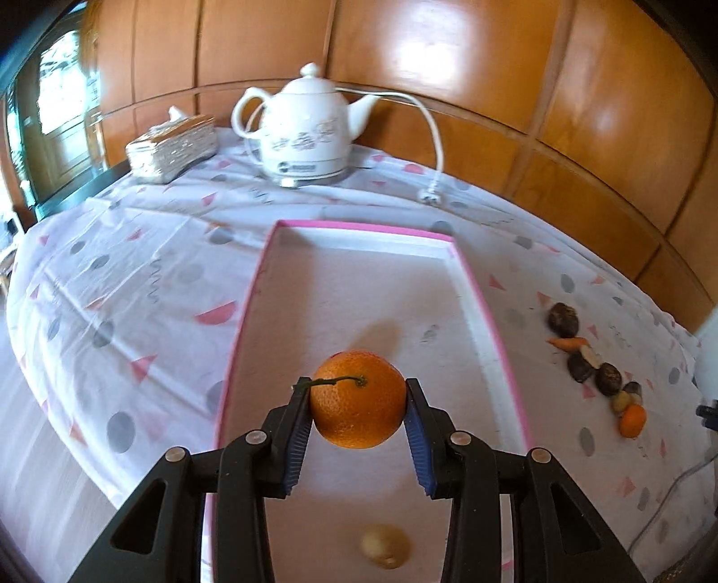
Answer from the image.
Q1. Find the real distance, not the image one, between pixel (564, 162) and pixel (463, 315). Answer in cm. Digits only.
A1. 39.1

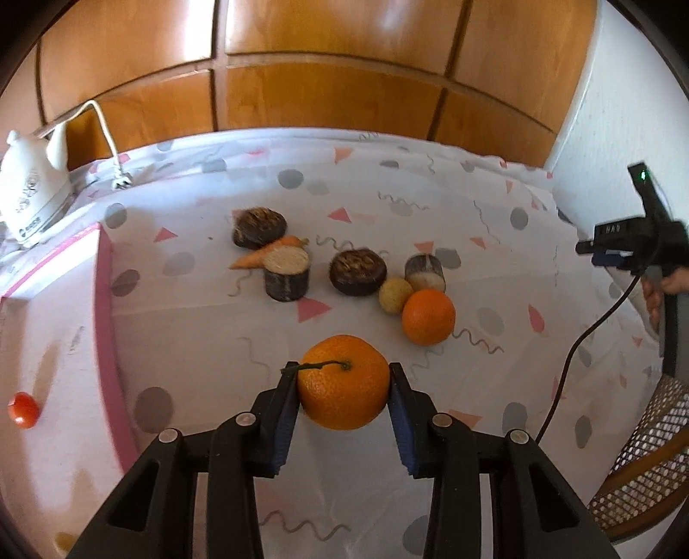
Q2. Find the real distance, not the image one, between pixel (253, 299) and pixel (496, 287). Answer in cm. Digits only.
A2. 23.1

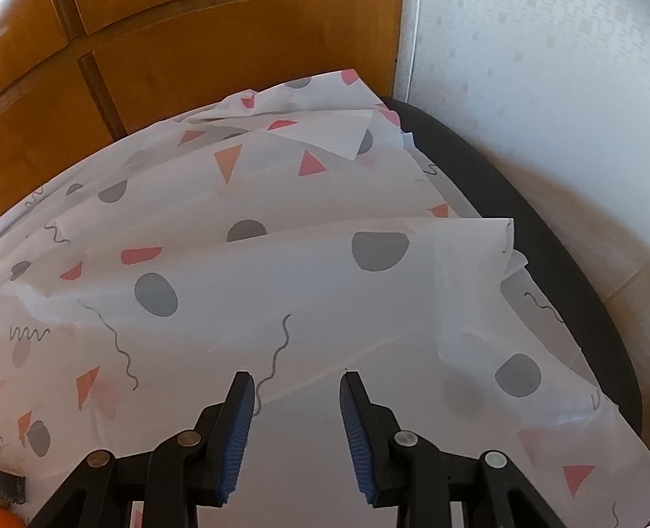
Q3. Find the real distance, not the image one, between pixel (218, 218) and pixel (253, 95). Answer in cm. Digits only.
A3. 15.1

